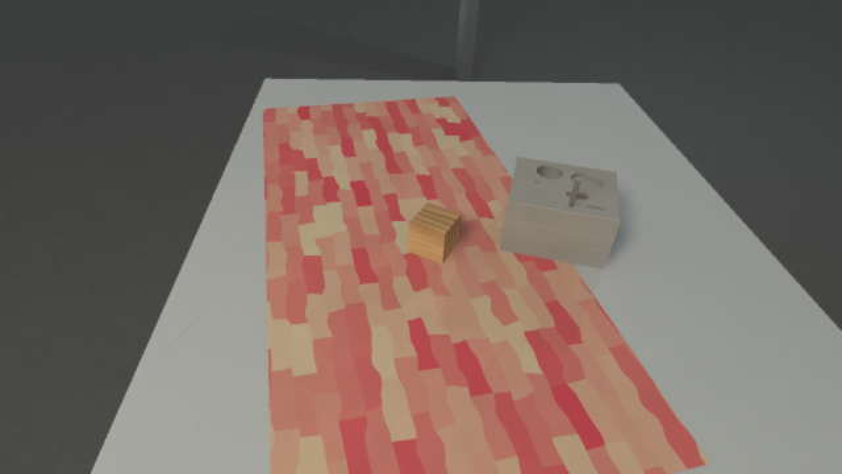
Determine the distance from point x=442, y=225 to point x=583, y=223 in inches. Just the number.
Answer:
5.7
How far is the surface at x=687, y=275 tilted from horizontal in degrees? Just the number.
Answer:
0
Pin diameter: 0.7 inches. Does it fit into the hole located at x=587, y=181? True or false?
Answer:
True
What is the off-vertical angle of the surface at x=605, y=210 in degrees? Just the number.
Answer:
88
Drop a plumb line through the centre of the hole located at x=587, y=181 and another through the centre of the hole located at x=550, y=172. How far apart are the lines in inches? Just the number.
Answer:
1.7
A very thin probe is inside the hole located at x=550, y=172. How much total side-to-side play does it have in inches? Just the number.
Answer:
1.2
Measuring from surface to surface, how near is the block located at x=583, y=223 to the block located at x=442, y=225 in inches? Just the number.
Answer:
1.8
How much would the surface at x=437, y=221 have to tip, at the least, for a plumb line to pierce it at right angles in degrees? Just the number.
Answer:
0
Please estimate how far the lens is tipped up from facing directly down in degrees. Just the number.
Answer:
51
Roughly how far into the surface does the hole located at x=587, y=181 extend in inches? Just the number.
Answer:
0.2
